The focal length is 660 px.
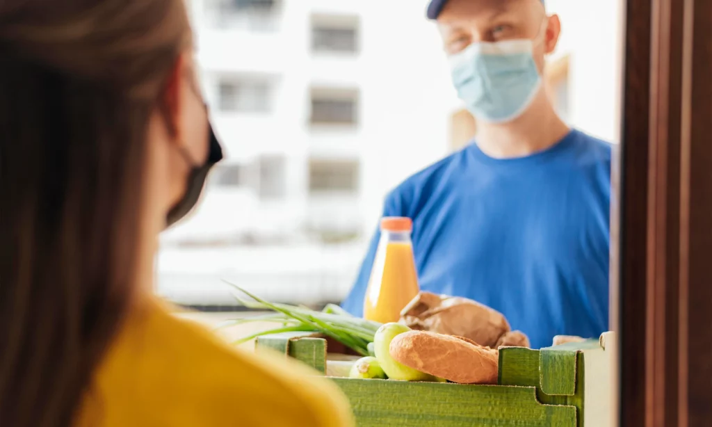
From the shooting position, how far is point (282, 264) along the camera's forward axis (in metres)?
6.62

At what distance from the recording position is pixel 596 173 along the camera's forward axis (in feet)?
3.12

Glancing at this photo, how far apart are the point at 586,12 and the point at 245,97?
4.73m

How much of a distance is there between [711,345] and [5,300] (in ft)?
1.56

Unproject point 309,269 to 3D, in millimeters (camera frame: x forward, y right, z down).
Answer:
(6559, -458, 555)

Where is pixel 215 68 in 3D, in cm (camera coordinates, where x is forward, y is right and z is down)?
(439, -93, -96)

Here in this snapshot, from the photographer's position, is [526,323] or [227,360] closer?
[227,360]

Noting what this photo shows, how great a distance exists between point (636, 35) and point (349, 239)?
586 centimetres

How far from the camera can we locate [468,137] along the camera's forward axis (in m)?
1.28

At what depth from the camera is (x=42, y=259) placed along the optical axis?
1.24 feet

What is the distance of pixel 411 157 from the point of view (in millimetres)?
1962

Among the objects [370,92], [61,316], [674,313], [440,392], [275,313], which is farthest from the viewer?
[370,92]

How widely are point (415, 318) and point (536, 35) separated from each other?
466 millimetres

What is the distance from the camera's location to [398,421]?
0.71 m

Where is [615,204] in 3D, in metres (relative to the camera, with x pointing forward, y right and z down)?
(0.52, 0.20, -0.01)

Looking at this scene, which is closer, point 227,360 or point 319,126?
point 227,360

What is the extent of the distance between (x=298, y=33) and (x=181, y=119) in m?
5.99

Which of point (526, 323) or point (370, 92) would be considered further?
point (370, 92)

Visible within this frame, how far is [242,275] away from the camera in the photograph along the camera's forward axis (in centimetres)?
515

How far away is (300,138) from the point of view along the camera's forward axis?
6723 mm

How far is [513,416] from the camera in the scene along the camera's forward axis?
69cm

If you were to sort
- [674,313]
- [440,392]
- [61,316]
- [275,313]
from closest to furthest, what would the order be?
[61,316]
[674,313]
[440,392]
[275,313]

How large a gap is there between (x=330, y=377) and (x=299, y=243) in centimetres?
716
